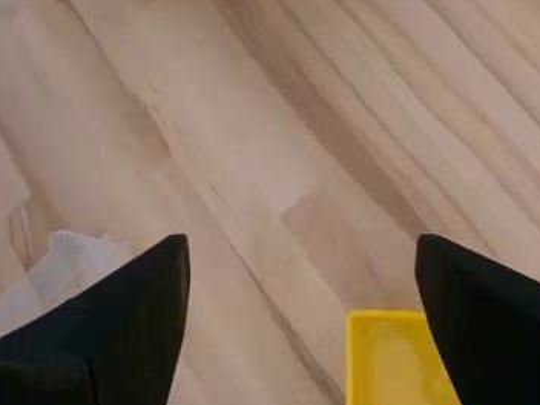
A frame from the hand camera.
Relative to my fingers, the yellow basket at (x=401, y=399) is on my right.
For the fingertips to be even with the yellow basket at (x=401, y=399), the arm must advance 19.5 cm.
